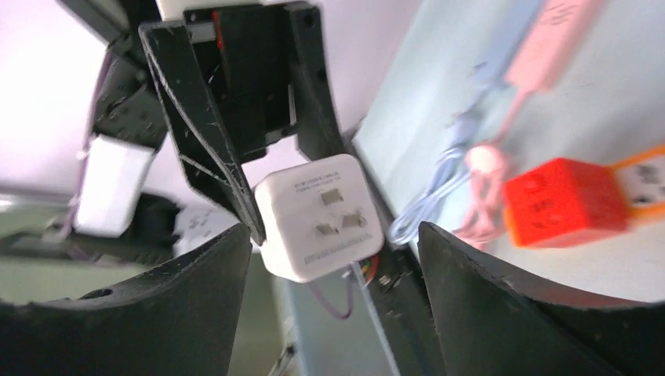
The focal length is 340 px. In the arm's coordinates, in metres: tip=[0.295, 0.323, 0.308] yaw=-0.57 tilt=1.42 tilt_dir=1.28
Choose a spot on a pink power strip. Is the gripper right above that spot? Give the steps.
Pink power strip: pixel (561, 23)
Going straight down, the gripper lands at: (638, 270)
Gap right in the image ≈ 0.015 m (as if seen from straight overhead; perspective puts the point's pixel left of the landing spot)
Gap up in the image ≈ 0.241 m
Image right, in the arm's axes = (cos(yaw), sin(yaw)) = (cos(-0.57), sin(-0.57)) = (0.842, -0.540)
Image up, in the arm's axes = (-sin(yaw), cos(yaw)) = (0.540, 0.842)
Move = gap right * image right + gap up * image up = 0.015 * (0.842, -0.540) + 0.241 * (0.540, 0.842) = (0.143, 0.195) m
New position = tip + move = (0.295, 0.323) + (0.143, 0.195) = (0.438, 0.518) m
Distance to move = sqrt(0.143^2 + 0.195^2) = 0.242 m
Lined up (within 0.02 m)? 0.242 >= 0.02, so no
